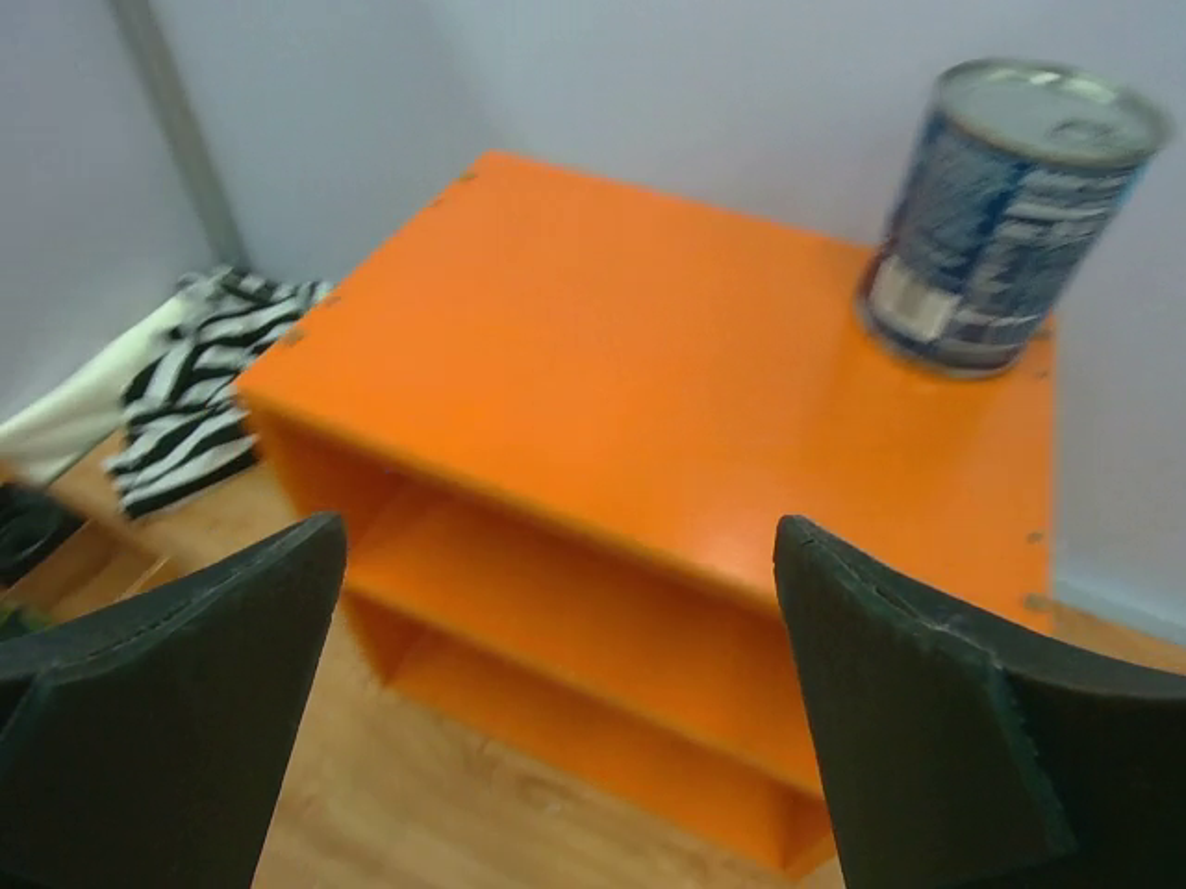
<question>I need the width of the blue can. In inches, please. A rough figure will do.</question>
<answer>3 inches.</answer>
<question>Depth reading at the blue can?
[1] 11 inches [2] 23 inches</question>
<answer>1</answer>
